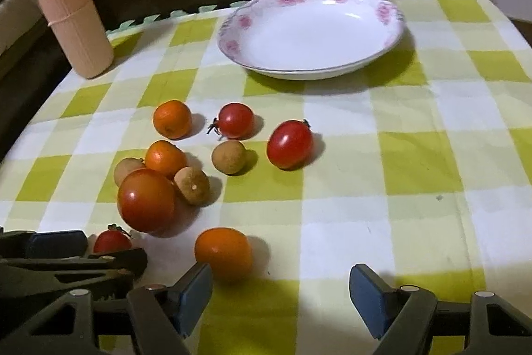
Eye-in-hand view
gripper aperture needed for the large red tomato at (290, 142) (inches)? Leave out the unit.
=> 1.2
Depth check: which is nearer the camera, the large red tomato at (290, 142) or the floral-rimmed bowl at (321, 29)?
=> large red tomato
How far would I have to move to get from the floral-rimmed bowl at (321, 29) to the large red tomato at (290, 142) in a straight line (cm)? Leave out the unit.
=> 18.1
